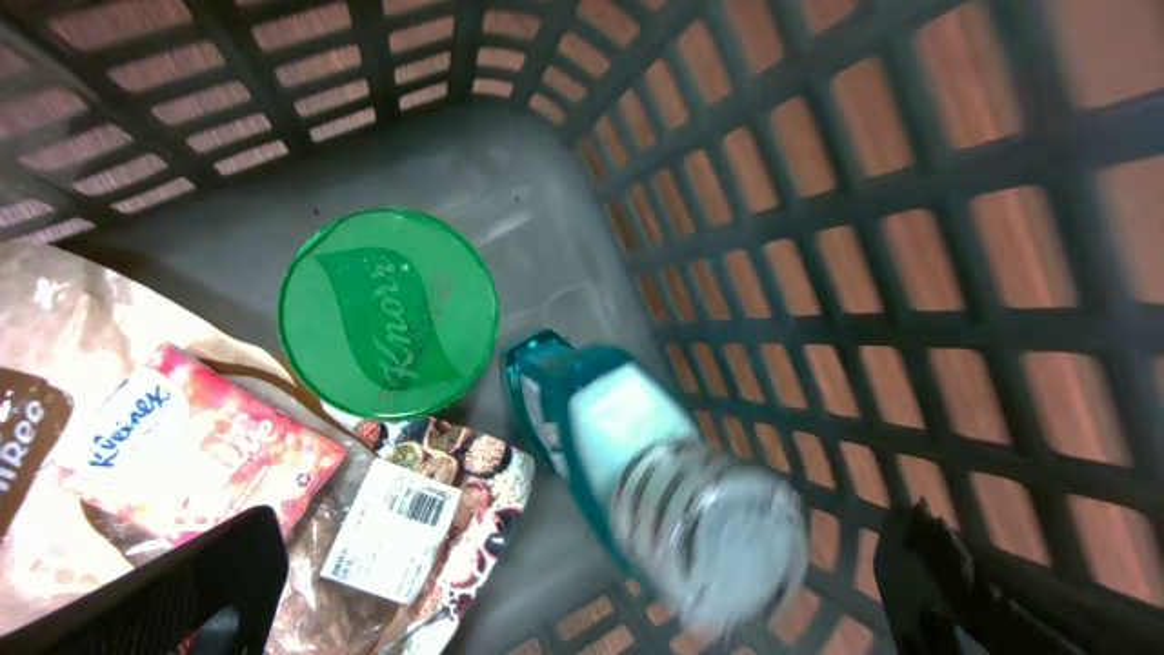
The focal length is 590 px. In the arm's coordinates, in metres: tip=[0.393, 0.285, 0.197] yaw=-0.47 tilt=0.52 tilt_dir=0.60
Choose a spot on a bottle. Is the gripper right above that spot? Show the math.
Bottle: at (693, 512)
Going straight down, the gripper lands at: (476, 400)
Gap right in the image ~ 0.025 m
Gap up in the image ~ -0.001 m
Image right, in the arm's axes = (cos(yaw), sin(yaw)) = (cos(-0.47), sin(-0.47)) = (0.892, -0.453)
Image up, in the arm's axes = (-sin(yaw), cos(yaw)) = (0.453, 0.892)
Move = gap right * image right + gap up * image up = 0.025 * (0.892, -0.453) + (-0.001) * (0.453, 0.892) = (0.022, -0.012) m
Target = tip + move = (0.393, 0.285) + (0.022, -0.012) = (0.415, 0.273) m
Length of the move = sqrt(0.022**2 + (-0.012)**2) = 0.025 m
Lined up (within 0.02 m)? 0.025 >= 0.02, so no
